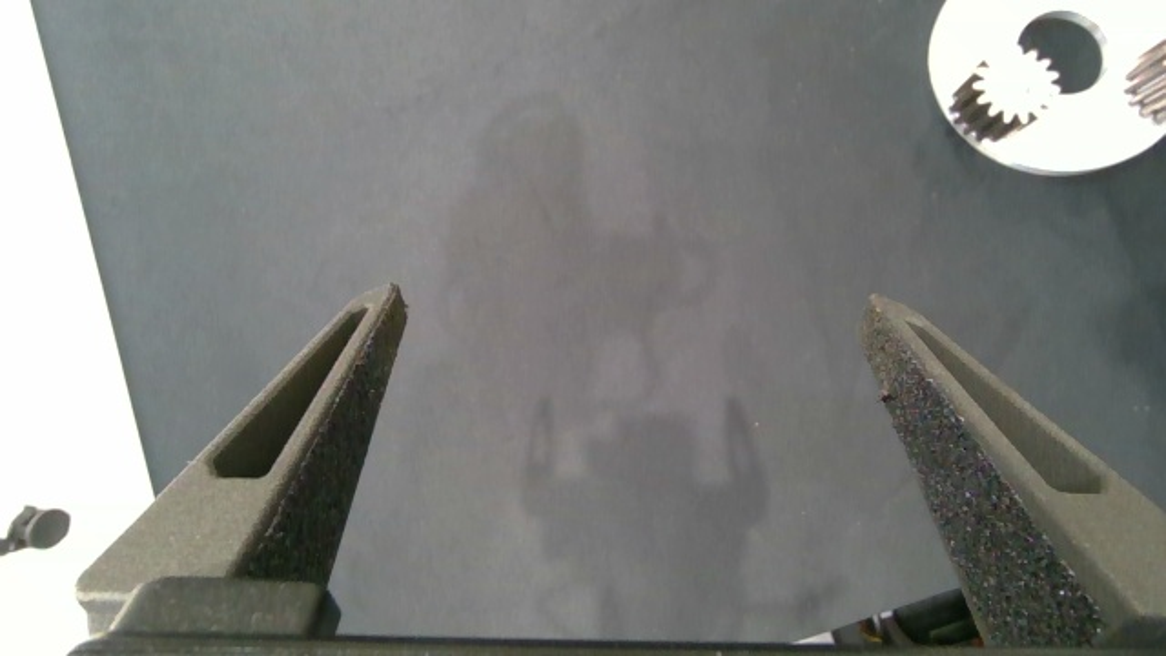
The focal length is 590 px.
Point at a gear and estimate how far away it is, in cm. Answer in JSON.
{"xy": [1010, 90], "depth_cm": 30.8}
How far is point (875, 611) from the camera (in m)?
0.32
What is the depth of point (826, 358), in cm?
33.5
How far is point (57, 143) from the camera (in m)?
0.39
